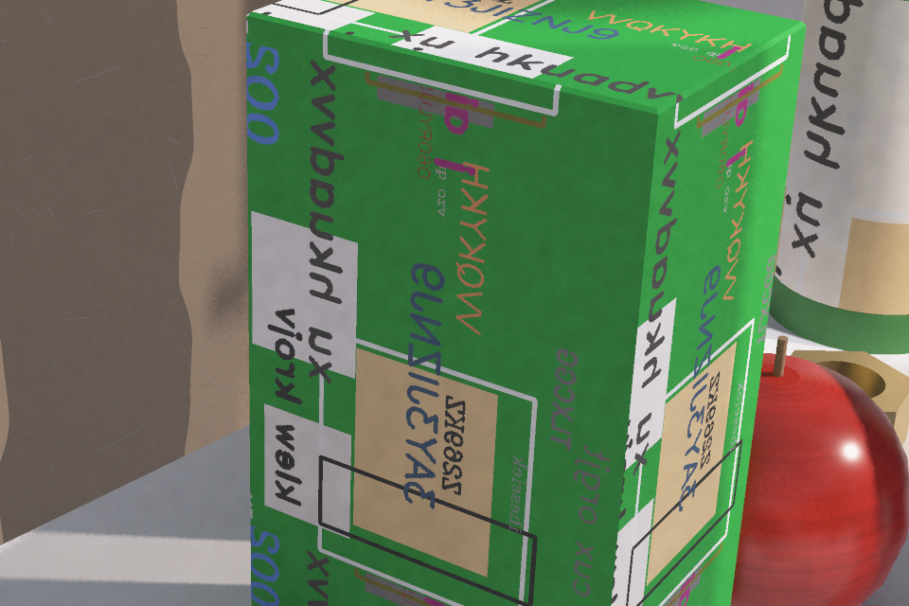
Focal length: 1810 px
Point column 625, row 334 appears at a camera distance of 13 inches.
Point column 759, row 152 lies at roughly 14 inches from the camera.
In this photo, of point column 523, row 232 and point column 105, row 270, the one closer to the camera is point column 523, row 232.
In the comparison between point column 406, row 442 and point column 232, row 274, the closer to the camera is point column 406, row 442.
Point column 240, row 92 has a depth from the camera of 36 inches.
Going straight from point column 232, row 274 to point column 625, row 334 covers 25 inches.
